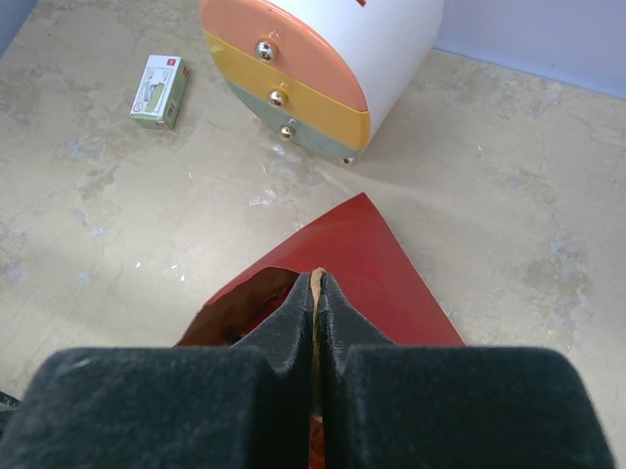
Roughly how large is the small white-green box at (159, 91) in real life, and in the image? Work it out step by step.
True span ≈ 11.8 cm
Opposite edges: (149, 127), (170, 56)
Span in pixels = √((170 - 149)² + (127 - 56)²) = 74 px
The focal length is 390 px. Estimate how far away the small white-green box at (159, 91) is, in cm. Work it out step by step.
Distance = focal length · true span / span in pixels = 390 · 11.8 / 74 = 62.2 cm
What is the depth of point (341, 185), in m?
0.560
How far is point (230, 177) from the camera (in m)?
0.575
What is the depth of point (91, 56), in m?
0.651
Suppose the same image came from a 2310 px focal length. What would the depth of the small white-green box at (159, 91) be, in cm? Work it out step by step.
Distance = focal length · true span / span in pixels = 2310 · 11.8 / 74 = 368.4 cm
